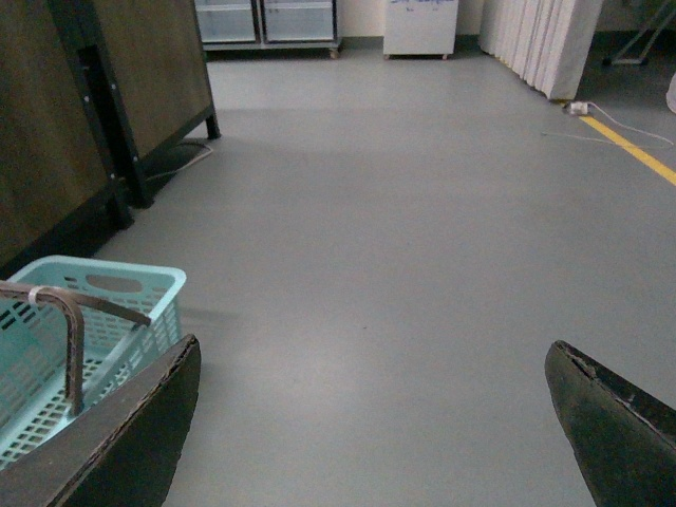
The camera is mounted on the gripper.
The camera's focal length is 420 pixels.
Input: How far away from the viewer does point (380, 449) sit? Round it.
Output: 65 cm
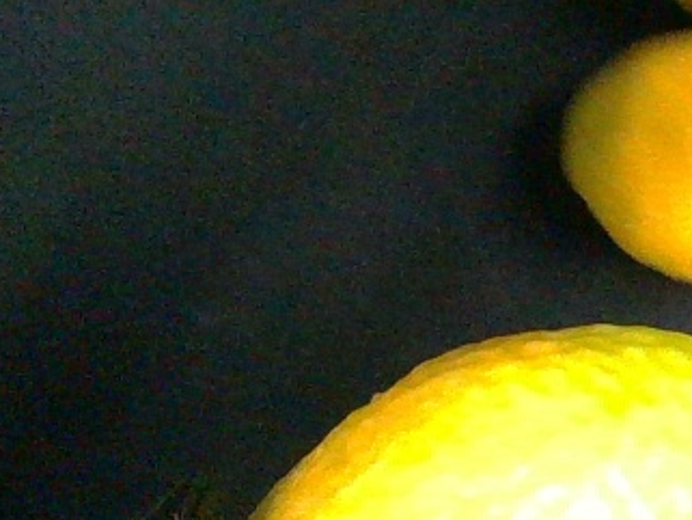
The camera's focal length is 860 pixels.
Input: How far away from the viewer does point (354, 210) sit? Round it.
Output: 22 cm
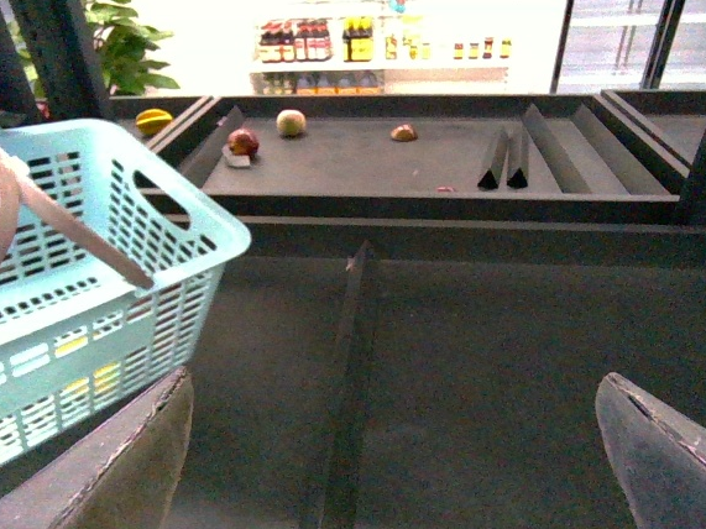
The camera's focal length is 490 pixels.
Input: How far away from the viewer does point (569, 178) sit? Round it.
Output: 106 cm
